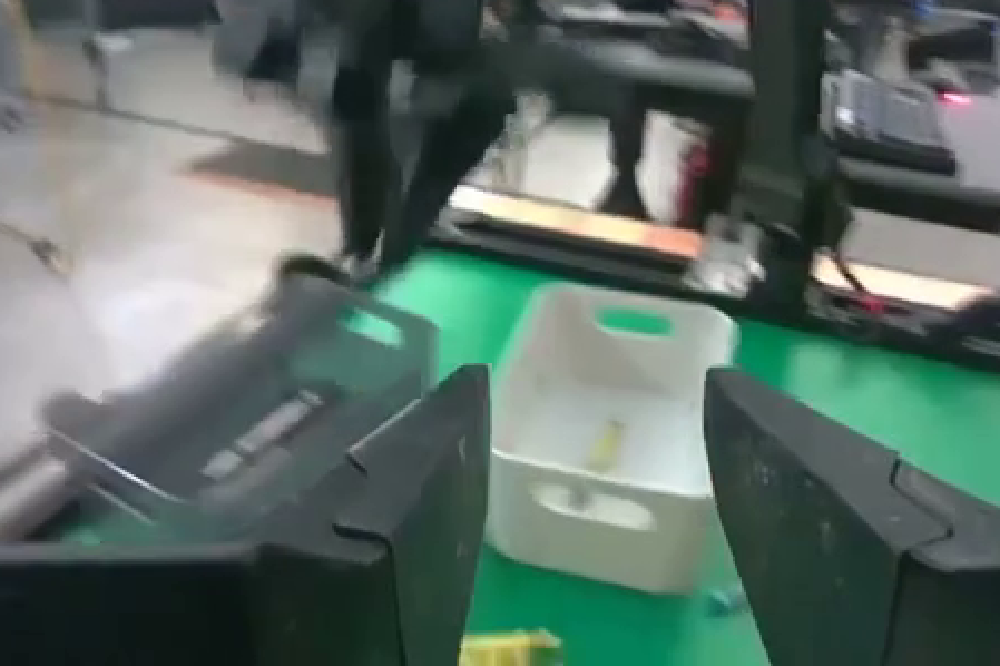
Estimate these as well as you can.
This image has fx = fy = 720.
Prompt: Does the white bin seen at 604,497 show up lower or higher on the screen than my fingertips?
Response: lower

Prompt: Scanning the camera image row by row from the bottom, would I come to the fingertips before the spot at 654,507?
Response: no

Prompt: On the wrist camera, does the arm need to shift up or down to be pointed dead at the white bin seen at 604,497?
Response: down

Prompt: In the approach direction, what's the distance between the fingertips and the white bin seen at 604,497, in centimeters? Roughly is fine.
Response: 22

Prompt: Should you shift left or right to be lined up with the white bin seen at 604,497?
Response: right

